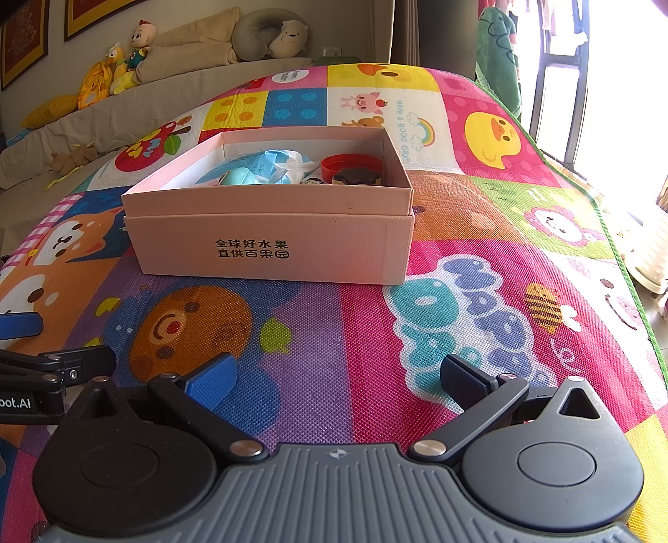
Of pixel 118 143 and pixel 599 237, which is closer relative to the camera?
pixel 599 237

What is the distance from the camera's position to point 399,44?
0.64 metres

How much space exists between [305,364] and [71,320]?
19.0 centimetres

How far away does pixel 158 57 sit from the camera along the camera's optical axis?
0.90 metres

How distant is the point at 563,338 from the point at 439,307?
9.1 cm

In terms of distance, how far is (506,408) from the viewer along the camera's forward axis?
65 millimetres

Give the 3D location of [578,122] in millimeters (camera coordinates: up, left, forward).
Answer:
(1308, -1964, 1703)

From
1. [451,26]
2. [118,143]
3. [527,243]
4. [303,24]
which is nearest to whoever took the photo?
[527,243]

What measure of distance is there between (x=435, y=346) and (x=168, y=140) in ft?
1.59

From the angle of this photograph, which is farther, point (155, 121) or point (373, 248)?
point (155, 121)

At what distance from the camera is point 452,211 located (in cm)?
29.9

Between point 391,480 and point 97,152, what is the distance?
66.00 inches

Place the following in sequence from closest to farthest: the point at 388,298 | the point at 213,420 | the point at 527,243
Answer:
the point at 213,420
the point at 388,298
the point at 527,243

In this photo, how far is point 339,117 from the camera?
1.439 ft

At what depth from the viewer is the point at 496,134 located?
452 millimetres

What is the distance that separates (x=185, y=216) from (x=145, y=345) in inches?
3.36

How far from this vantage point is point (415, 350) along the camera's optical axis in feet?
0.54

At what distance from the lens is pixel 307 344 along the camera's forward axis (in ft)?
0.55

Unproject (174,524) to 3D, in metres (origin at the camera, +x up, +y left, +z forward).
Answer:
(-0.039, 0.026, 0.034)

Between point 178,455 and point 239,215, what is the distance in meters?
0.15

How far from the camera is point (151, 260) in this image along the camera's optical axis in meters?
0.20

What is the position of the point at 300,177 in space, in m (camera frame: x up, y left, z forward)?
(0.091, 0.032, 0.259)

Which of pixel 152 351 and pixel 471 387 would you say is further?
pixel 152 351
